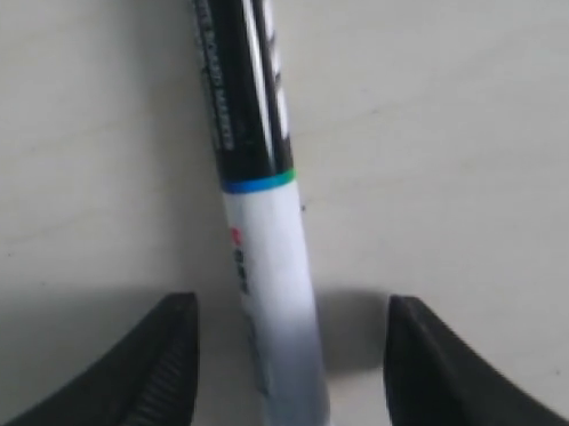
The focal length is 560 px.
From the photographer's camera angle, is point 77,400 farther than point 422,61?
No

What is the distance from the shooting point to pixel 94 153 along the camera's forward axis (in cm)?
11.7

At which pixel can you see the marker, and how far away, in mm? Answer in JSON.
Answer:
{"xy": [271, 281], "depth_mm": 108}

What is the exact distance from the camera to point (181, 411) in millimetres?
107

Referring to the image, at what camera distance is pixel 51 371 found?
0.443ft

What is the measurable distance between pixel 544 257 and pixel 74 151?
101 mm

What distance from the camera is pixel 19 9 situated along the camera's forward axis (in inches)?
4.27

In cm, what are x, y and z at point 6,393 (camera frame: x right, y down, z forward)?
(-6.6, 4.3, 13.8)

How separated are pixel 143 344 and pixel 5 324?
0.184 ft

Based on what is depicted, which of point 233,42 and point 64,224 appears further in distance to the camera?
point 64,224

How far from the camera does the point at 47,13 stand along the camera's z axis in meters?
0.108

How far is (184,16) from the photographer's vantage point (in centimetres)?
10.7

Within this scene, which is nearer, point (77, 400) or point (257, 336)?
point (77, 400)

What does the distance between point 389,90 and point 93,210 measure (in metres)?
0.067

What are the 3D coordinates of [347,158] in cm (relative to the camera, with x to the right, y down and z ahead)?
(1.3, -1.1, 11.4)

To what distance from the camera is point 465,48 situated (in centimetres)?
10.6

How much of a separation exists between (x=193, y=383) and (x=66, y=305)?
3.6 cm

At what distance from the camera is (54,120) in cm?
11.5
